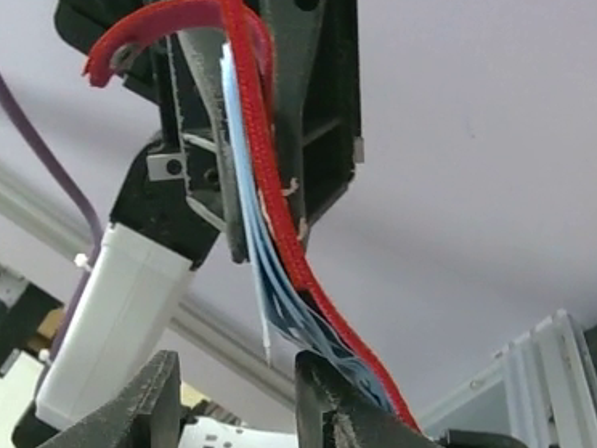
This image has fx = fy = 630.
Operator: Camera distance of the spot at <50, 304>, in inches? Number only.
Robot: 46.1
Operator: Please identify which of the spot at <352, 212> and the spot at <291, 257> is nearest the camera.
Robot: spot at <291, 257>
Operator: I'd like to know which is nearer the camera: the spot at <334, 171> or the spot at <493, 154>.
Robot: spot at <334, 171>
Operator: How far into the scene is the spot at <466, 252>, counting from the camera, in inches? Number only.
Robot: 26.9
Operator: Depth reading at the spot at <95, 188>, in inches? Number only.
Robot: 28.0
